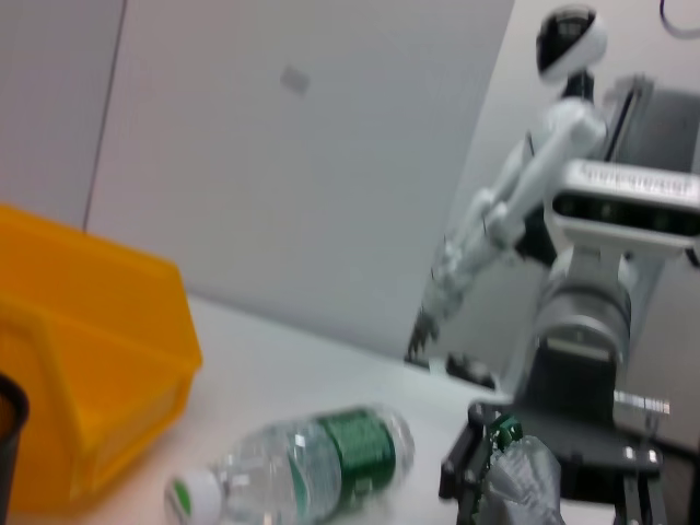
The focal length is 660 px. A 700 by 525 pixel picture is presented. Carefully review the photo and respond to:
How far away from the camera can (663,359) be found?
2.727m

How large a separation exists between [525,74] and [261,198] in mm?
1807

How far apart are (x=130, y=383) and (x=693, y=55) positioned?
2.383 metres

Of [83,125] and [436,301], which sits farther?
[436,301]

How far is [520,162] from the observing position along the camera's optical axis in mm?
1977

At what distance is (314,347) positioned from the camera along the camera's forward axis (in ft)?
2.383

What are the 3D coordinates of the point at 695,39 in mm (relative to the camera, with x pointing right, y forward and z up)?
(1187, 2260, 761)

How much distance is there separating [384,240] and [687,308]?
2.338 meters

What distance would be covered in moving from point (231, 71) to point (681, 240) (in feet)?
1.688

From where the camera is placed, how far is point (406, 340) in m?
0.783

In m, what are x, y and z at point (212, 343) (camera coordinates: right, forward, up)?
(-0.129, 0.663, -0.078)

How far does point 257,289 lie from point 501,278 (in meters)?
1.870

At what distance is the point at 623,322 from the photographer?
39.8 centimetres

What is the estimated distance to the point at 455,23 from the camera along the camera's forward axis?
701 mm

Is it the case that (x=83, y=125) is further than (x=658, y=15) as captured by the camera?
No

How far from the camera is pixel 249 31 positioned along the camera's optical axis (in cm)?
71.8

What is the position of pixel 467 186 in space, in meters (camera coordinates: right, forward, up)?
(0.453, 2.414, 0.287)

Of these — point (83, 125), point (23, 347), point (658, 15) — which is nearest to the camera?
point (23, 347)

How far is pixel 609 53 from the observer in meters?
2.284

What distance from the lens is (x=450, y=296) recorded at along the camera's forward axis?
6.260 ft

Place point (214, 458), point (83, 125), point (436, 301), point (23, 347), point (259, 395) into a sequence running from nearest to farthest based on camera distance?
point (23, 347) → point (214, 458) → point (259, 395) → point (83, 125) → point (436, 301)

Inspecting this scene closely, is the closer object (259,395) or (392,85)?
(259,395)

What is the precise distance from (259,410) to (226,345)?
13.0cm
